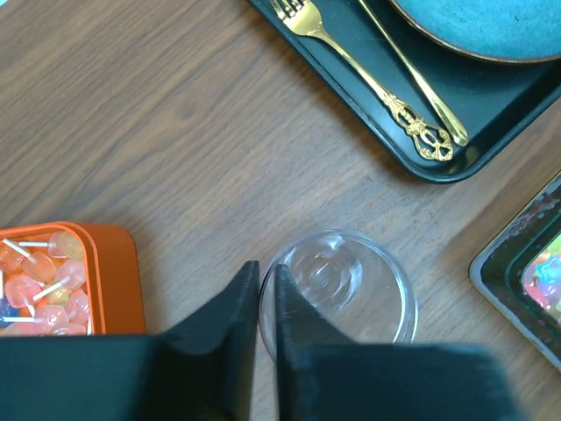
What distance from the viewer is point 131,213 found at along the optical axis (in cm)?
25.3

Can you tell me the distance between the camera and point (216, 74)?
259 mm

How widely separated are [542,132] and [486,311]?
0.141 metres

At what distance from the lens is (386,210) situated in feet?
0.829

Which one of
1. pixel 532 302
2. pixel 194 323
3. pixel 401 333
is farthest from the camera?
pixel 401 333

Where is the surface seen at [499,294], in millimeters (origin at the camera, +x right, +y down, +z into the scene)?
(142, 54, 225)

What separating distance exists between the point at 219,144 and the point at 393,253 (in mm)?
152

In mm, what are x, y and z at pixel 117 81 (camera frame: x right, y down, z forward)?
(-129, -101, 259)

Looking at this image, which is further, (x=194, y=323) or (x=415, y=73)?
(x=415, y=73)

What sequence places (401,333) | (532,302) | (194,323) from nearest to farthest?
1. (194,323)
2. (532,302)
3. (401,333)

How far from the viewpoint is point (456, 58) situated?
254mm

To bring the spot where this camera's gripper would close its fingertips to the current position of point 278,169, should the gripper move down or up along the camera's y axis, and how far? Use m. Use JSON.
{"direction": "up", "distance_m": 0.057}

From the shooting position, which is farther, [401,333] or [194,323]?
[401,333]

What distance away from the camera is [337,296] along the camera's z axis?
24.5 cm

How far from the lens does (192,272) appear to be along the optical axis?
0.821ft

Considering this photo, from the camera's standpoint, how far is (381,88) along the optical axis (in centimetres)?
25.2

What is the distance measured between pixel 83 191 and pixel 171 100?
0.095 m

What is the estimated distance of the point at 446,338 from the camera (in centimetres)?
24.7

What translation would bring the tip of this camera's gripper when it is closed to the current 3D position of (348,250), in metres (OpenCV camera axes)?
(0.053, 0.002, 0.100)

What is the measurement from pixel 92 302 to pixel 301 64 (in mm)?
215

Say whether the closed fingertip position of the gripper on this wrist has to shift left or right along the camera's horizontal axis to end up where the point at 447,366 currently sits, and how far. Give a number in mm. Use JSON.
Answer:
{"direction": "right", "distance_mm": 23}

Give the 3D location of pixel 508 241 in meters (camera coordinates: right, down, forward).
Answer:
(0.152, 0.019, 0.230)

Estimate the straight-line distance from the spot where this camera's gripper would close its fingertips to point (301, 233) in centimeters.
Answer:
10.6

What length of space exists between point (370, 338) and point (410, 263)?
0.062 meters

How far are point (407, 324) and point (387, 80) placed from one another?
7.11 inches

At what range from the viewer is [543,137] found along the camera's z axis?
0.256m

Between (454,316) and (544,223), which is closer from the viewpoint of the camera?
(544,223)
